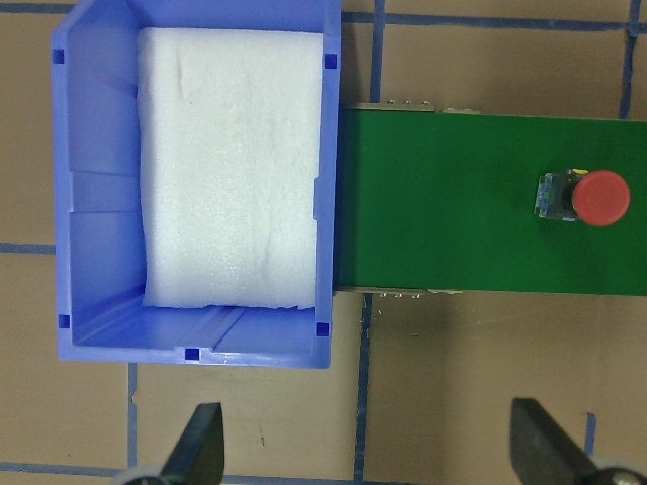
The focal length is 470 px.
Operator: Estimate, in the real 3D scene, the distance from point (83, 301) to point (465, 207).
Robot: 31.8 cm
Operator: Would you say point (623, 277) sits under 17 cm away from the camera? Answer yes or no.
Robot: no
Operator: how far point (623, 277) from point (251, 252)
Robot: 32.9 cm
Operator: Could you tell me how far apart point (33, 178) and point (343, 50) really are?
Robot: 33.7 cm
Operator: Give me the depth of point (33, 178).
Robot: 47.5 cm
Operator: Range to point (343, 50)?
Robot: 45.8 cm
